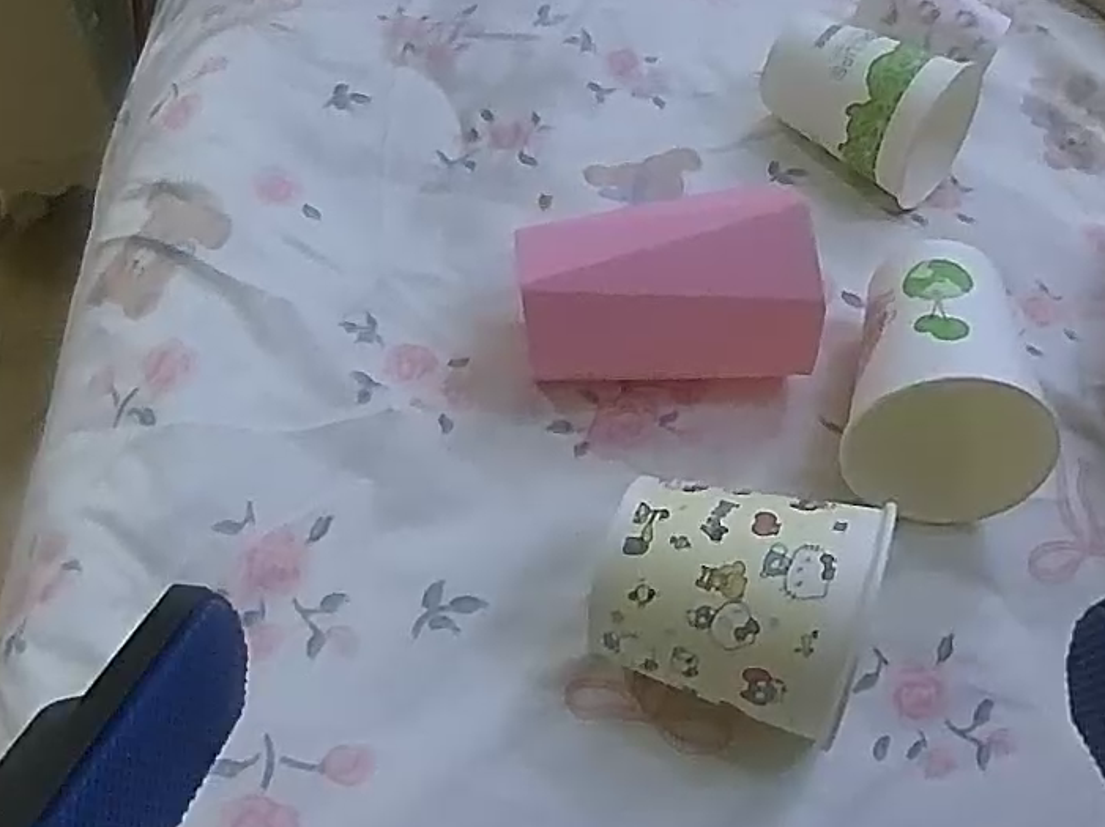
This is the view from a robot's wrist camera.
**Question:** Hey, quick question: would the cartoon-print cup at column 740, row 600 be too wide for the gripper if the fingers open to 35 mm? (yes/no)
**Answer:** yes

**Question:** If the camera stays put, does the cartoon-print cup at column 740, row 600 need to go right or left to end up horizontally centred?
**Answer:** left

